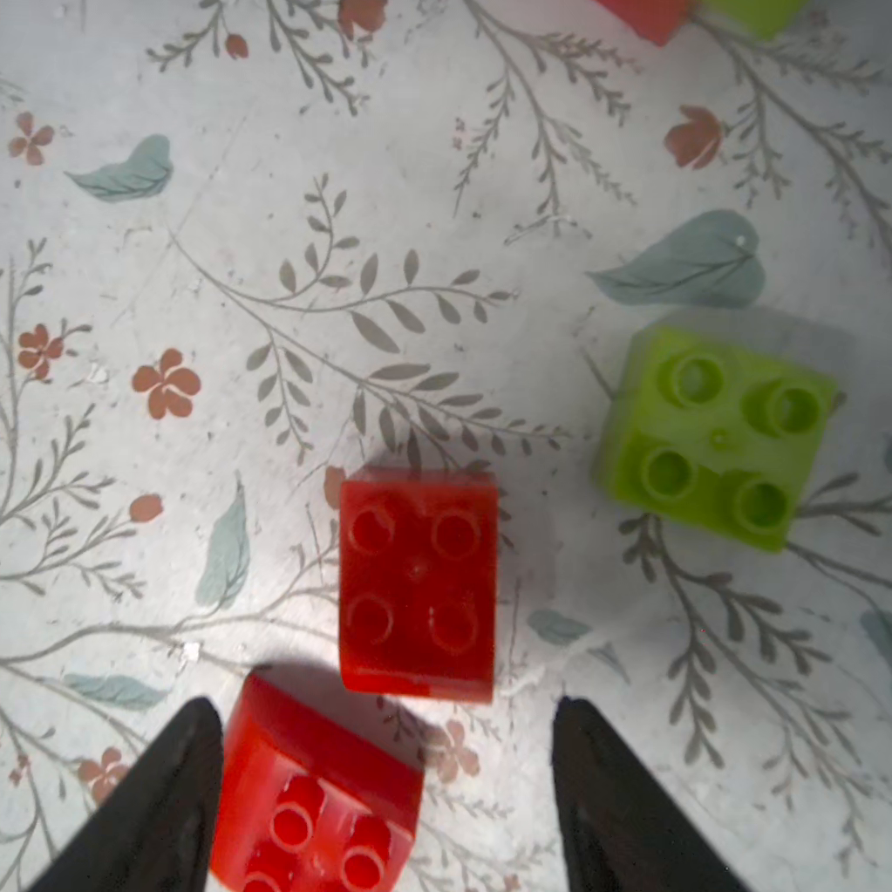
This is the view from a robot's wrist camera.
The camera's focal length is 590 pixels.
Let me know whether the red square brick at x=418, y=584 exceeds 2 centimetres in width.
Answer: yes
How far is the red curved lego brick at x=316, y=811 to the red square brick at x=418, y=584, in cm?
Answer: approx. 4.9 centimetres
